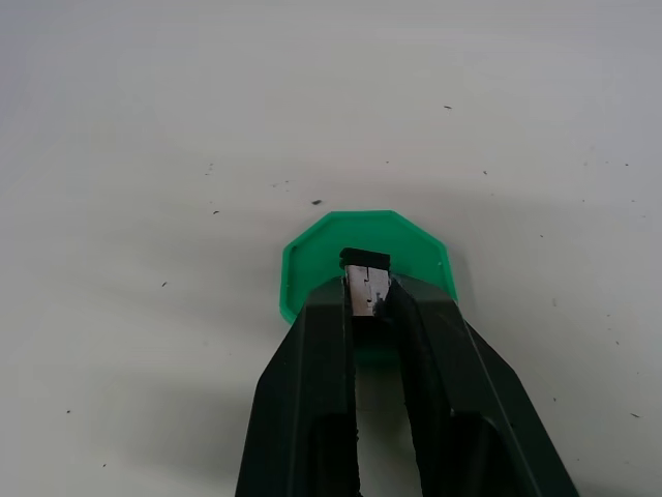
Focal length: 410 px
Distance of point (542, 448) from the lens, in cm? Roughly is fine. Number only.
6
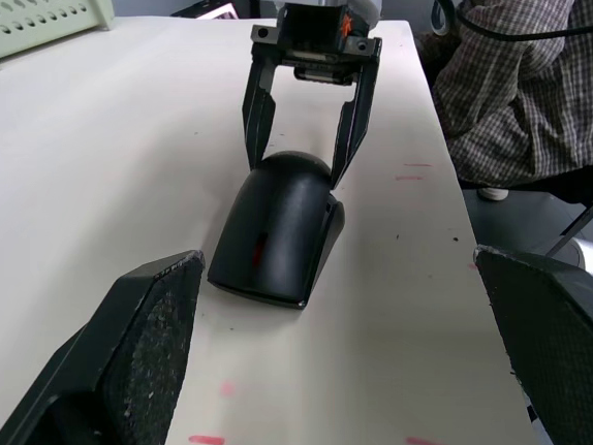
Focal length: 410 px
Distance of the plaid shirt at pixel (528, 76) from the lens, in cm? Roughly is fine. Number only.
74
